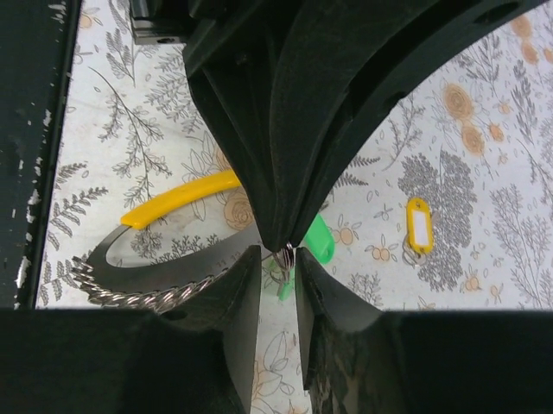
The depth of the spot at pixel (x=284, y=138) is 9 cm.
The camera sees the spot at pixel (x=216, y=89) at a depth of 11 cm.
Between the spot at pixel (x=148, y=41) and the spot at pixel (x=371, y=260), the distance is 21 cm.
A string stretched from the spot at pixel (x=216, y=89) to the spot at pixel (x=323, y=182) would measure 5 cm.
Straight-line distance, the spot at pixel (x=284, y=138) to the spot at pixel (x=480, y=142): 32 cm.
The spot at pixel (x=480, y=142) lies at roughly 34 cm from the camera.
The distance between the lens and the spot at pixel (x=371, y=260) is 26 cm.
